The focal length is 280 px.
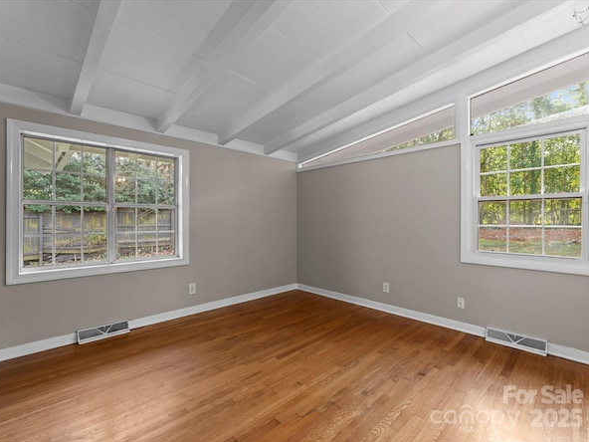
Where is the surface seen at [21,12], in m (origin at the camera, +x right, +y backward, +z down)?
(-1.87, -1.87, -1.42)

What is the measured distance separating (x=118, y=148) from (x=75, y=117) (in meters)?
0.50

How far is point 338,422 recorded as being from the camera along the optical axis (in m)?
1.80

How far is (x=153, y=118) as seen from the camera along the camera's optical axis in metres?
3.47

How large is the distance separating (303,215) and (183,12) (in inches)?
141

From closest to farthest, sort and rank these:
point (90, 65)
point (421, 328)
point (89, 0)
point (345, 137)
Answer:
point (89, 0) < point (90, 65) < point (421, 328) < point (345, 137)

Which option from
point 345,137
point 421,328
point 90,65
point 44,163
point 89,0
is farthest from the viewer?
point 345,137

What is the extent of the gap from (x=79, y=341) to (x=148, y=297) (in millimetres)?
781

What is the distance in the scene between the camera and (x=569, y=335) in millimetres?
2706

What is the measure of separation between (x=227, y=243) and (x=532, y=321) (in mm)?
3731

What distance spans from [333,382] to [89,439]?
164 cm

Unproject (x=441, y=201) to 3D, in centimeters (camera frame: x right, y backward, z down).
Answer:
(181, -352, -24)

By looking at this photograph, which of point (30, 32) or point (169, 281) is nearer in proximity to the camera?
point (30, 32)

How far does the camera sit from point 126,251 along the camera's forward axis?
3.42 meters

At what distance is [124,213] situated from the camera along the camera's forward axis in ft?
11.2

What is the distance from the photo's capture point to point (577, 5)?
241cm

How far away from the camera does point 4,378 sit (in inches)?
87.4

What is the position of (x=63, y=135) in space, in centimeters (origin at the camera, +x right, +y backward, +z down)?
(-240, -286, -88)

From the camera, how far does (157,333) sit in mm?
3146

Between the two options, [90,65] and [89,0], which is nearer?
[89,0]

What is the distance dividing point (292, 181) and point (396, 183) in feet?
6.39

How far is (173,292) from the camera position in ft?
12.0

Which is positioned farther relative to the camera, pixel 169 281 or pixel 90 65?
pixel 169 281
